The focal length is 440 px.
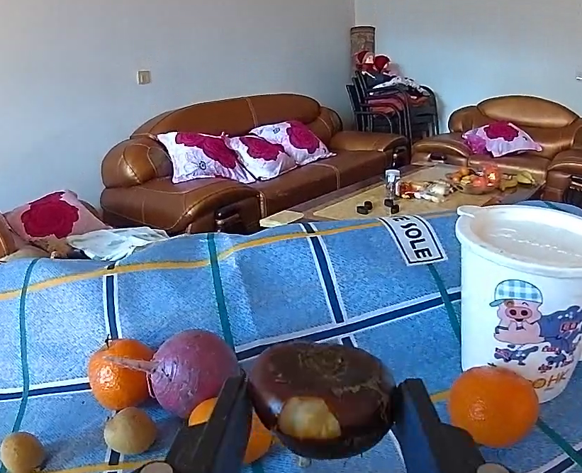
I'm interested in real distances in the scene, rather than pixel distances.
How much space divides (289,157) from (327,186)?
1.020 ft

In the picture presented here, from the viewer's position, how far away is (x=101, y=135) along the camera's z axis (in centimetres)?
248.0

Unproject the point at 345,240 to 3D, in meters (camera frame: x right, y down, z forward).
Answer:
(0.041, 0.003, 0.324)

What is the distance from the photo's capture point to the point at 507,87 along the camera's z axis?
344.2cm

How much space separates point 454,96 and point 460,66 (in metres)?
0.307

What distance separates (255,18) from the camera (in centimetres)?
324.0

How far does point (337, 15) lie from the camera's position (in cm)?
396.7

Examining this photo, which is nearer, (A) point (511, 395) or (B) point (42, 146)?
(A) point (511, 395)

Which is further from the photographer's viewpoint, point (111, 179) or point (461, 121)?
point (461, 121)

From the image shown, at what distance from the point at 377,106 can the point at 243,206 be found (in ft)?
6.933

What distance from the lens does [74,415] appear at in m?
0.238

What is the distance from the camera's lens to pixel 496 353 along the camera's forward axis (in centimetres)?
21.1

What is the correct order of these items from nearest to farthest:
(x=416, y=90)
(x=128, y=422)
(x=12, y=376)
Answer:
(x=128, y=422) < (x=12, y=376) < (x=416, y=90)

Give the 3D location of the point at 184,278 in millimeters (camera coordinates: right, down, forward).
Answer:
(-76, 29, 305)

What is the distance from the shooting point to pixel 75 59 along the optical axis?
7.388 feet

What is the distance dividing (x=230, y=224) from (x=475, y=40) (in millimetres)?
2995

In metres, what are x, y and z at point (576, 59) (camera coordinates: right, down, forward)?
(2.431, -1.615, 2.978)

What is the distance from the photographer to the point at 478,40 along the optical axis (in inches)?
136.98

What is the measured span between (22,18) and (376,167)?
2578mm

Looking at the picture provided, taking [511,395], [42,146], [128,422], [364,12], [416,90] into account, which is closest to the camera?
[511,395]

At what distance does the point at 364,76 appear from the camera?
3802 millimetres

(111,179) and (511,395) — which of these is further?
(111,179)

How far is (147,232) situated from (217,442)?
155.4 centimetres
